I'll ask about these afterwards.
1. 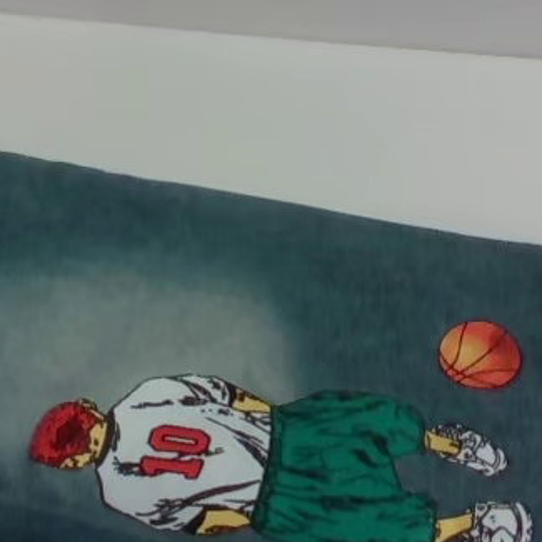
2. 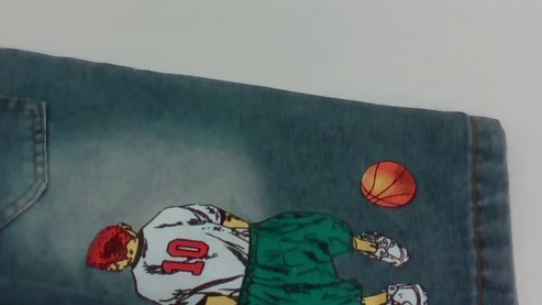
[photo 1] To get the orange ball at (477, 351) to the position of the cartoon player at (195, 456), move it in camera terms 10 centimeters to the left, 3 centimeters down and 1 centimeter back.
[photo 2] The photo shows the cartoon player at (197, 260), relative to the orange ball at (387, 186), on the left.
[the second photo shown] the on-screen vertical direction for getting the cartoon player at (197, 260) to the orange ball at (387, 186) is up
